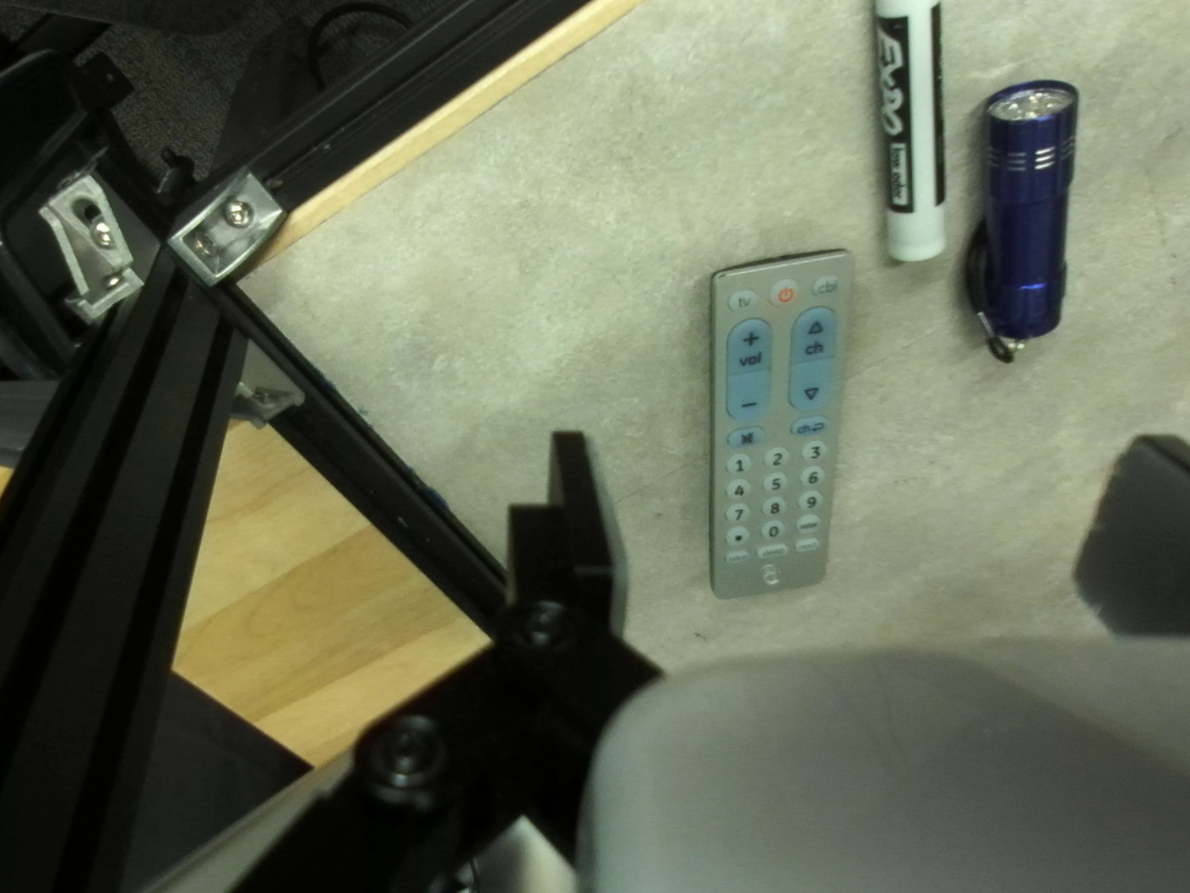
What would you say the width of the grey remote is? [cm] Answer: 4.8 centimetres
From the camera, how far is the white marker? [cm] Answer: 27.8 centimetres
